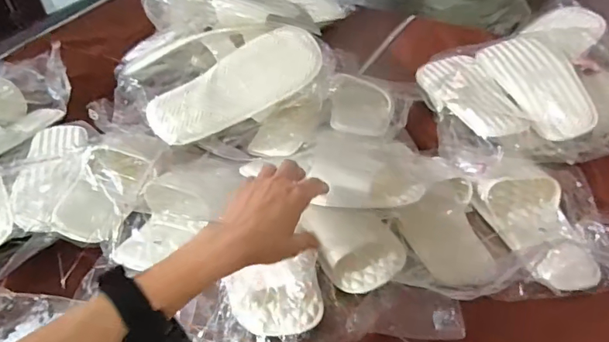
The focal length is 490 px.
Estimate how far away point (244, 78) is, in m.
0.704
